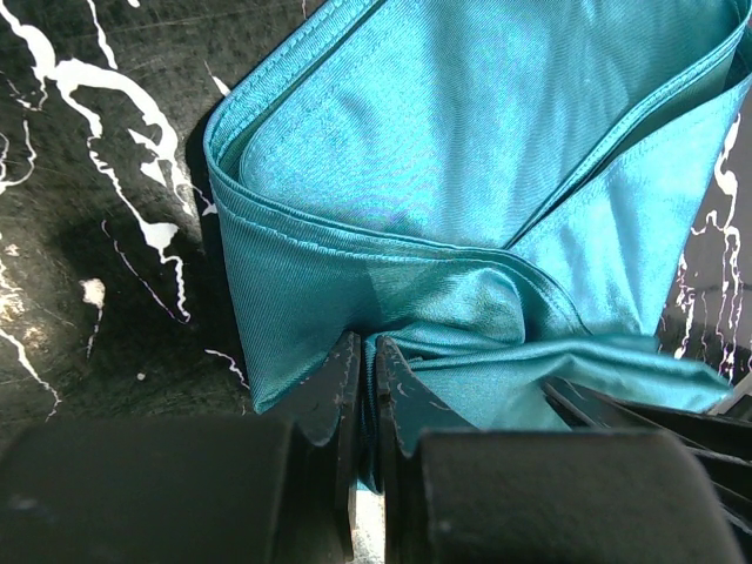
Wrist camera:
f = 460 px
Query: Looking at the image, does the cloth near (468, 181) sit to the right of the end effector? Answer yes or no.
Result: yes
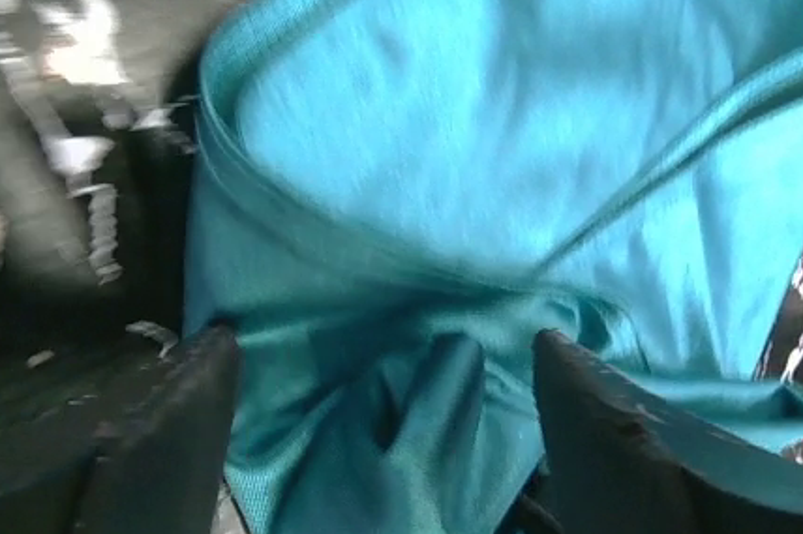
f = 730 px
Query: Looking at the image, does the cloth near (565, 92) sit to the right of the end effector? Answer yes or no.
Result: yes
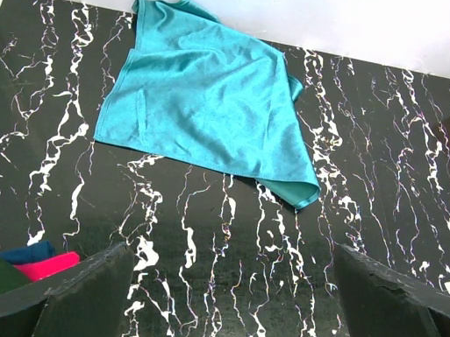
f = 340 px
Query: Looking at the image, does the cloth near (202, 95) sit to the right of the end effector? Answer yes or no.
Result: no
